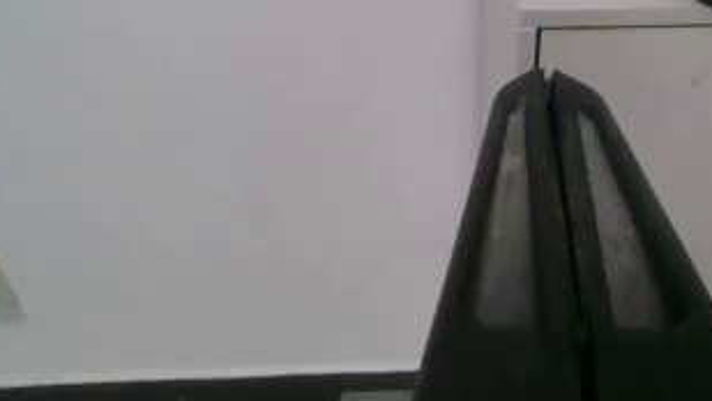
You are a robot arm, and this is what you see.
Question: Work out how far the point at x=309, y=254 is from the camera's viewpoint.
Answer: 82.4 cm.

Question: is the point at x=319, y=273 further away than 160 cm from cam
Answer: No.

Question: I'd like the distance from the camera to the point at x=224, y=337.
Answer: 92.2 cm.

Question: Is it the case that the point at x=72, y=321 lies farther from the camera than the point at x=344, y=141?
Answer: Yes.

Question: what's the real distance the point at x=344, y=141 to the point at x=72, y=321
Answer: 40.3 cm.

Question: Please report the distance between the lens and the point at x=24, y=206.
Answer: 79.3 cm.

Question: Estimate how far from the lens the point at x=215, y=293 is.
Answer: 87.2 cm.

